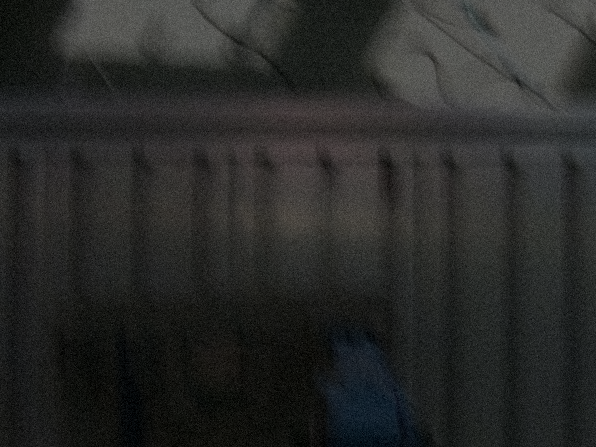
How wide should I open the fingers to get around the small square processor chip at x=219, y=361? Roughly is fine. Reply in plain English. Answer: It measures about 32mm.
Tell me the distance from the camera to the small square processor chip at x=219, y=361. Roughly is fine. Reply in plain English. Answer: The small square processor chip at x=219, y=361 sits about 297mm away.
